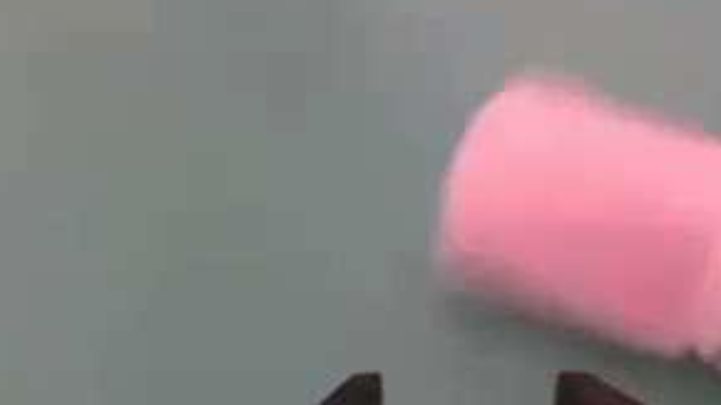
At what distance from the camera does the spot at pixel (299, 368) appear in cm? 13.4
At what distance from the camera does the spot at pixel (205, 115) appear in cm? 18.5
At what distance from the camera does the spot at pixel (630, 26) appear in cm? 19.8
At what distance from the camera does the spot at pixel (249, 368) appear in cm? 13.4
